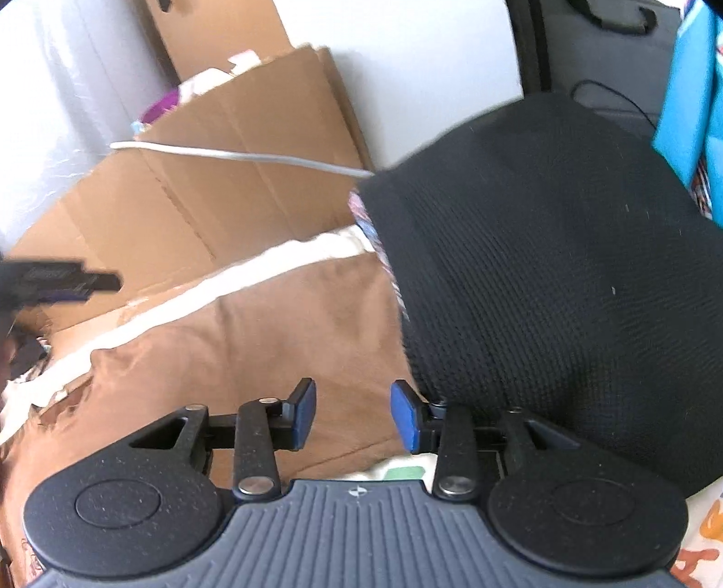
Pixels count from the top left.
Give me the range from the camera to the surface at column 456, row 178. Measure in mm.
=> 190 millimeters.
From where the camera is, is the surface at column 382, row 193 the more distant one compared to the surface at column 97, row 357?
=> No.
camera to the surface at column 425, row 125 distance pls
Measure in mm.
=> 353 millimeters.
